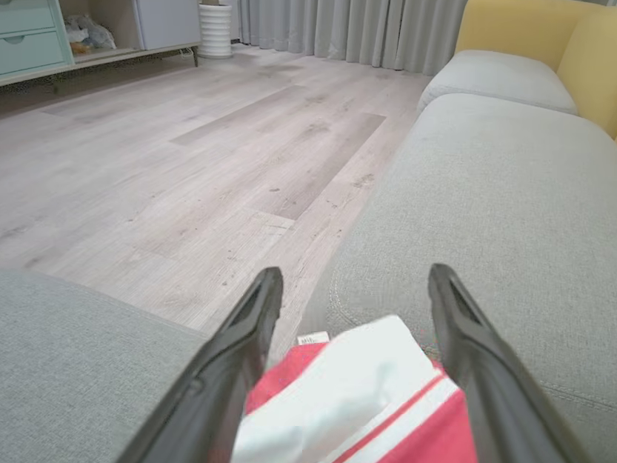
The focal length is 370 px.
**Question:** Check: the spot at pixel (x=339, y=30) nearer than 7.9m to camera? Reply YES or NO.
**Answer:** YES

**Question:** Find the real distance, not the image one, between the spot at pixel (x=81, y=458) and the spot at pixel (x=355, y=381). [m] Reply in plain English.
**Answer:** Between the spot at pixel (x=81, y=458) and the spot at pixel (x=355, y=381), the distance is 0.179m.

**Question:** Can you tell me which is farther away, the spot at pixel (x=355, y=381) or the spot at pixel (x=253, y=216)? Reply in plain English.
**Answer:** Ranking the spot at pixel (x=355, y=381) and the spot at pixel (x=253, y=216) by depth, the farther comes out as the spot at pixel (x=253, y=216).

**Question:** Can you tell how far the spot at pixel (x=85, y=204) is from the camera? [m] Reply in plain English.
**Answer:** The photo places the spot at pixel (x=85, y=204) at a depth of 1.189m.

